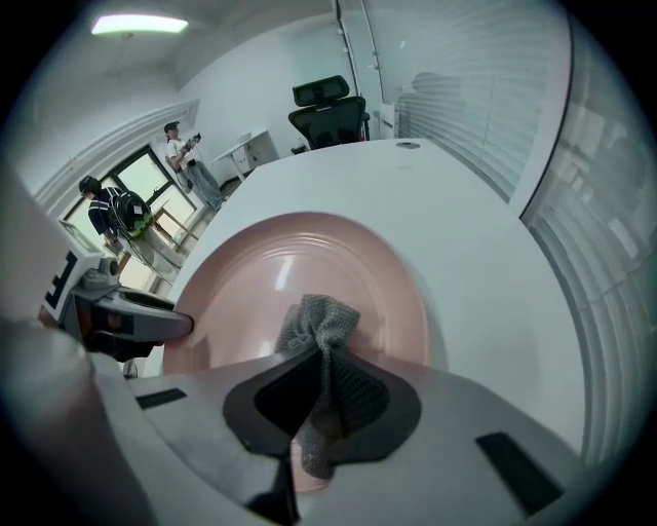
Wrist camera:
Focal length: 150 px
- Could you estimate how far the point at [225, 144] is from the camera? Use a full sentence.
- Measured from the camera, the point at [225, 144] is 2247 mm away.
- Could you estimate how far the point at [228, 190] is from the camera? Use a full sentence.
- Measured from the camera, the point at [228, 190] is 2780 mm away.
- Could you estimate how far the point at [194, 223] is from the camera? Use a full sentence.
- Measured from the camera, the point at [194, 223] is 2360 mm away.
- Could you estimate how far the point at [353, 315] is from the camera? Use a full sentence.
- Measured from the camera, the point at [353, 315] is 109 mm away.
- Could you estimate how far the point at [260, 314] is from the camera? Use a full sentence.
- Measured from the camera, the point at [260, 314] is 154 mm away.
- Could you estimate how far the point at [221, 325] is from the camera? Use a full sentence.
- Measured from the camera, the point at [221, 325] is 153 mm away.
